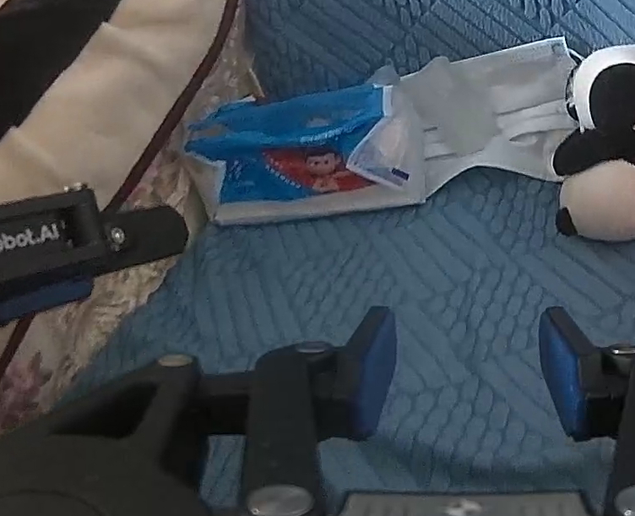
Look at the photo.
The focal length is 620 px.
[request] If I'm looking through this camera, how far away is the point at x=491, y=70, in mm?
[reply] 372 millimetres.
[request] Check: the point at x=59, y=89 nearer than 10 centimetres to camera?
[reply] No.
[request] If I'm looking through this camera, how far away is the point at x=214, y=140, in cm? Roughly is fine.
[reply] 38 centimetres.
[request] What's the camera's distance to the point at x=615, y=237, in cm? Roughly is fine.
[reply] 31 centimetres.
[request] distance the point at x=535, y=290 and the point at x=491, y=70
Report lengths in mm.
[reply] 148 millimetres.
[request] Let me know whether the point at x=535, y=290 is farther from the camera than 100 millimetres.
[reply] Yes.
